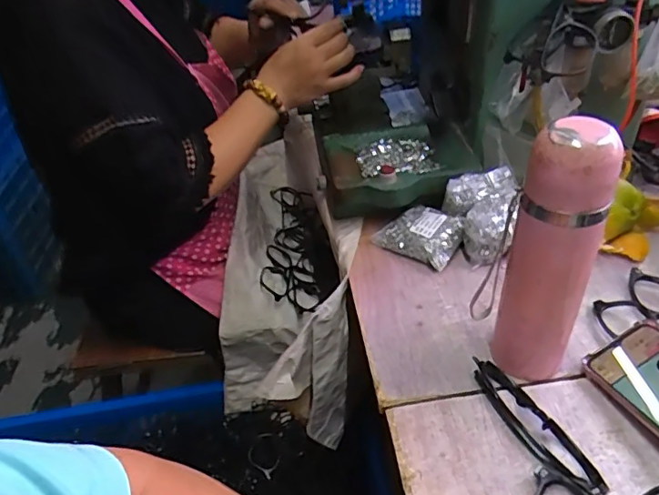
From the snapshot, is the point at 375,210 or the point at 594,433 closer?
the point at 594,433

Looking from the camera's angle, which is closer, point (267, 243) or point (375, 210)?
point (375, 210)

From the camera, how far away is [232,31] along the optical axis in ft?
2.832

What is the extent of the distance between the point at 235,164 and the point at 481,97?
319 millimetres

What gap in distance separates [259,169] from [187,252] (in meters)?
0.359

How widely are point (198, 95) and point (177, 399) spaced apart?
0.532m

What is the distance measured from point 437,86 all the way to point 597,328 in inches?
15.28

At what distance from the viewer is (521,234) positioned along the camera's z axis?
421 millimetres

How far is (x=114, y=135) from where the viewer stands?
22.96 inches

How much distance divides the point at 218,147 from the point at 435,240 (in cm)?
28.2

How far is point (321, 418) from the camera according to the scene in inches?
28.56

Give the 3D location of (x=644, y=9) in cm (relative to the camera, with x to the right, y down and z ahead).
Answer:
(34.1, -25.7, 57.4)

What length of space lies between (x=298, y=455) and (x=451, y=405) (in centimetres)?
42.2

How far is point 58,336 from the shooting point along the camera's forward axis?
1.596 m

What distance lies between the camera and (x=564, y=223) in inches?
15.35

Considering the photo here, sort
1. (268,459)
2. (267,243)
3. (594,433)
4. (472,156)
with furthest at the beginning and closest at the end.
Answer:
(267,243)
(268,459)
(472,156)
(594,433)

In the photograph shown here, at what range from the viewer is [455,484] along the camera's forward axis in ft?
1.400

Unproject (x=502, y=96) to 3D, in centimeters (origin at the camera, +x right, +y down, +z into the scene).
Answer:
(21.0, -18.2, 64.1)

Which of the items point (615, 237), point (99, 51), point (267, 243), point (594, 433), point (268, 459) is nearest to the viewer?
point (594, 433)

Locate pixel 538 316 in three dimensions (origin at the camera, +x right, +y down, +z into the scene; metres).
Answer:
(0.177, 0.058, 0.450)

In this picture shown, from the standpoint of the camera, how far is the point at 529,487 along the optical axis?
0.419m

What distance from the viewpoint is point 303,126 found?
97.9cm

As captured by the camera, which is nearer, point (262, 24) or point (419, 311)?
point (419, 311)
